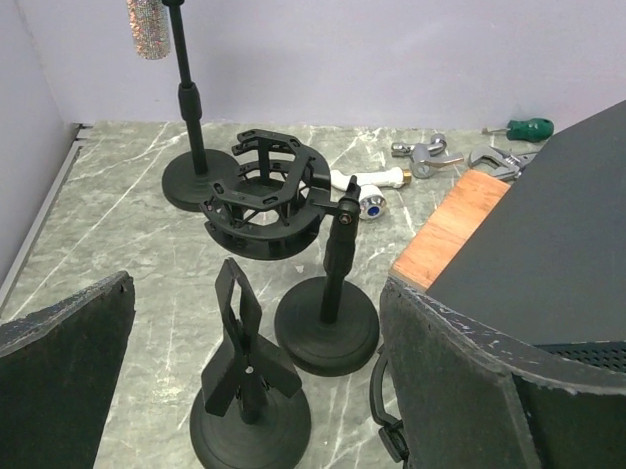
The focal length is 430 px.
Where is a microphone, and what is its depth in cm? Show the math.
Pixel: (147, 13)
Opposite edges: (131, 26), (167, 19)
Apparent size = √((167 - 131)² + (26 - 19)²) = 37 px
Physical size ≈ 3.8 cm
Distance = focal length · physical size / apparent size = 430 · 3.8 / 37 = 44.2 cm
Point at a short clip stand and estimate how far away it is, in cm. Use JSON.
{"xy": [253, 436], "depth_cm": 37.4}
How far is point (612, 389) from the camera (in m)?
0.047
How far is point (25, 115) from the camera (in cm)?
57.8
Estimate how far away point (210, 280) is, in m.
0.494
